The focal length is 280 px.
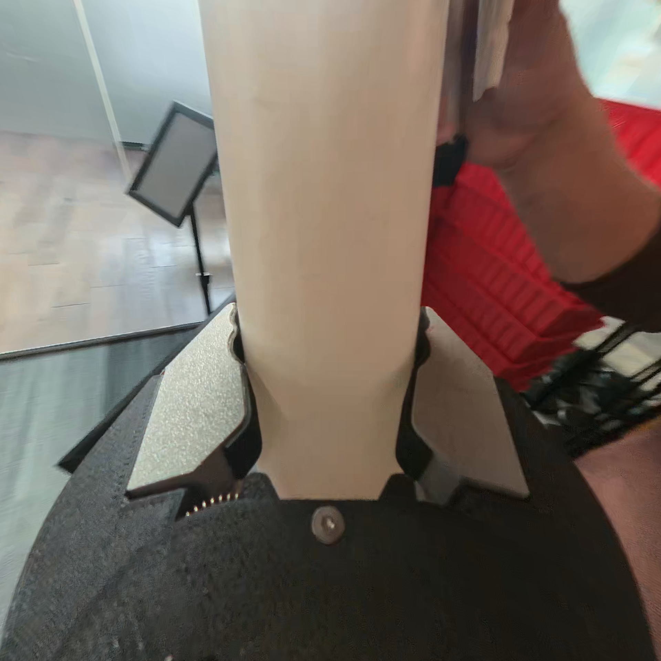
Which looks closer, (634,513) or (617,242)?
(617,242)

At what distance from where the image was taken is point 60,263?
181.6 cm

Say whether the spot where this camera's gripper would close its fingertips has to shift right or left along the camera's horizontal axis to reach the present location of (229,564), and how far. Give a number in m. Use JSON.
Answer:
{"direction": "left", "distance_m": 0.016}

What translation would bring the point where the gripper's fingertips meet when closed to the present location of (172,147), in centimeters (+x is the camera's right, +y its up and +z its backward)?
(-46.1, 51.8, -65.6)

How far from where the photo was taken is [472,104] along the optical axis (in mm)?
154

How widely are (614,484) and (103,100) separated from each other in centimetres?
151.0

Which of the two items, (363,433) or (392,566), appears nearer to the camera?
(392,566)

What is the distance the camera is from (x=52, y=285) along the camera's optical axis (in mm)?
1668

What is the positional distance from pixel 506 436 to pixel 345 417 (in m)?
0.047

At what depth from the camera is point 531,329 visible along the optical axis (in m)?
0.604

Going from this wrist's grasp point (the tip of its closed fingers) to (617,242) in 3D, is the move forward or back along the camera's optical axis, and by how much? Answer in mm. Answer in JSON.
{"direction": "forward", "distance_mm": 48}

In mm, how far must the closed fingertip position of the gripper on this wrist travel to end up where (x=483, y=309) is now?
669

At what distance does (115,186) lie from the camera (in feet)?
8.962

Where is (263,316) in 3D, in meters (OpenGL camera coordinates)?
(-0.021, 0.004, -0.088)

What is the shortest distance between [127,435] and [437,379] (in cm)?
8.6

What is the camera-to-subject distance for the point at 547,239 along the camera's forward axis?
221mm

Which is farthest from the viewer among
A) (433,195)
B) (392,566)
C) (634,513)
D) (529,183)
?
(433,195)

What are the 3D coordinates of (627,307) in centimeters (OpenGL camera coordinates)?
(26.0, 2.0, -24.3)

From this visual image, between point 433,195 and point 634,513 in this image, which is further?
point 433,195

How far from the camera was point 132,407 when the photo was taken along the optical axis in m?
0.076

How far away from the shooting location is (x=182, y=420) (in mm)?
73

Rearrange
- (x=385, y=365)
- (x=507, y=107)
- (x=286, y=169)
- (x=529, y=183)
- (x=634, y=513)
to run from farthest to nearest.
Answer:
(x=634, y=513) → (x=529, y=183) → (x=507, y=107) → (x=385, y=365) → (x=286, y=169)

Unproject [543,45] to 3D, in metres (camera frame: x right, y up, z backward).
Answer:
(0.101, 0.135, -0.131)

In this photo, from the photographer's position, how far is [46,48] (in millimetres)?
787

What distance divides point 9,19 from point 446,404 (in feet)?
4.532

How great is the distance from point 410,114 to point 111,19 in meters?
1.294
